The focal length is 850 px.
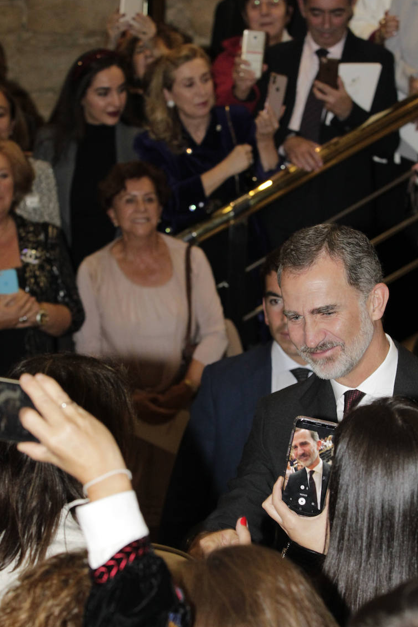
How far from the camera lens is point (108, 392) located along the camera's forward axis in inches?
66.3

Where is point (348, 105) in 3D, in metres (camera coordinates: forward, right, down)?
(3.75, 0.62, -0.92)

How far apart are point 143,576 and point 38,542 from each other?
0.47 meters

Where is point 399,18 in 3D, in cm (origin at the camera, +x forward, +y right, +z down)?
(389, 88, -136)

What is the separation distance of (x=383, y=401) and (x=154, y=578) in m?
0.54

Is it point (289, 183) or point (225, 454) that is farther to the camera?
point (289, 183)

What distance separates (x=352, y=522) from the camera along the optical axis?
1.33 metres

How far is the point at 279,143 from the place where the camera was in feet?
12.9

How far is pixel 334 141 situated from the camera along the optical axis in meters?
3.53

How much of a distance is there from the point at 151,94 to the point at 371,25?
3.88ft

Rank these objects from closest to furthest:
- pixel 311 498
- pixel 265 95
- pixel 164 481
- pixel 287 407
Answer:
pixel 311 498 < pixel 287 407 < pixel 164 481 < pixel 265 95

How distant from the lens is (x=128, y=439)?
172 cm

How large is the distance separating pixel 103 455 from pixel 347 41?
10.4 ft

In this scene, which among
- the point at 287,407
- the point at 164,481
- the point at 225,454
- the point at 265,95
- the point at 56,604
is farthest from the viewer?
the point at 265,95

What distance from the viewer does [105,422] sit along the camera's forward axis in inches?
65.7

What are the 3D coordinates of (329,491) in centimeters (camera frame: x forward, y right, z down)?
(139, 20, 29)

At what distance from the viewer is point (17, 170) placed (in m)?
3.33

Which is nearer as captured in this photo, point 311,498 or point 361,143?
point 311,498

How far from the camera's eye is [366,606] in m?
1.03

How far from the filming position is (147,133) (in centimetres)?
383

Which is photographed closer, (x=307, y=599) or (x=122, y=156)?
(x=307, y=599)

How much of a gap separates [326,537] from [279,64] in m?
2.86

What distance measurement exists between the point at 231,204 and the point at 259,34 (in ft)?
3.09
